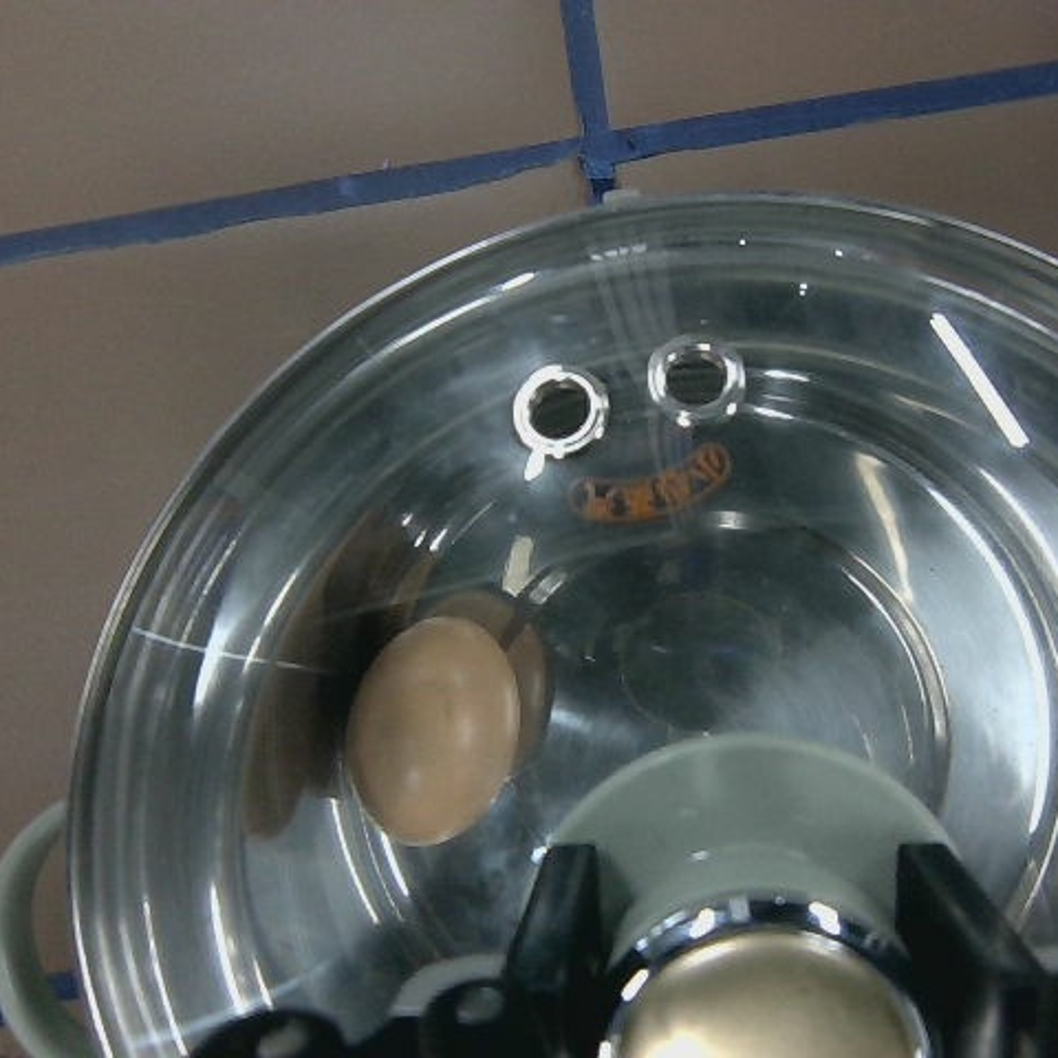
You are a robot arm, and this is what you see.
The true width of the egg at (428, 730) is 41 mm.
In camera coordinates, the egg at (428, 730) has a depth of 247 mm.
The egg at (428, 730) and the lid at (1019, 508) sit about 150 mm from each other.
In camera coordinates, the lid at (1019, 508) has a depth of 237 mm.
